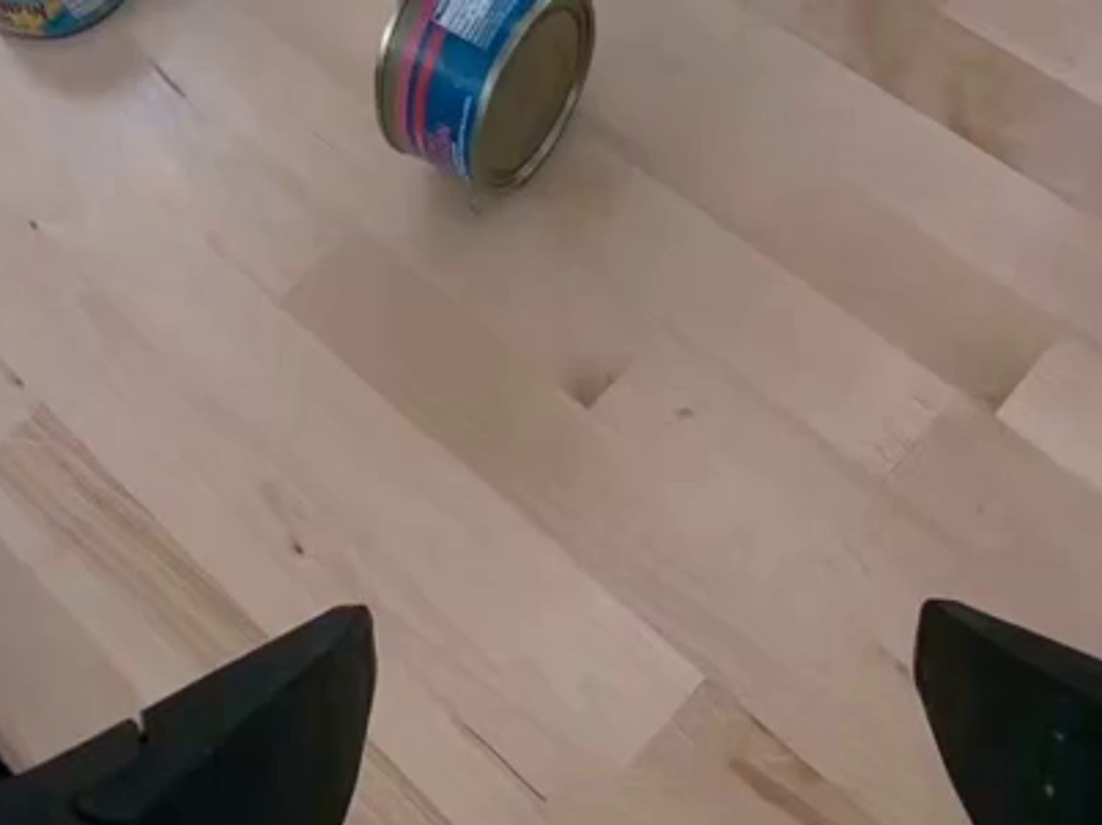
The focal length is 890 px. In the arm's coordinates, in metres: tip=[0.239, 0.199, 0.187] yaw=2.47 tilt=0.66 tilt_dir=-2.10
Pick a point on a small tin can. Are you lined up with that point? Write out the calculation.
Small tin can: at (481, 69)
Where the gripper would land if it went straight down: (666, 718)
Error right in the picture ≈ -0.057 m
Error up in the picture ≈ 0.214 m
Picture right, in the arm's axes = (cos(yaw), sin(yaw)) = (cos(2.47), sin(2.47)) = (-0.783, 0.622)
Picture up, in the arm's axes = (-sin(yaw), cos(yaw)) = (-0.622, -0.783)
Move = error right · picture right + error up · picture up = -0.057 · (-0.783, 0.622) + 0.214 · (-0.622, -0.783) = (-0.088, -0.203) m
Target = tip + move = (0.239, 0.199) + (-0.088, -0.203) = (0.151, -0.004) m
Distance to move = √((-0.088)² + (-0.203)²) = 0.221 m
Lined up (within 0.02 m)? 0.221 ≥ 0.02, so no
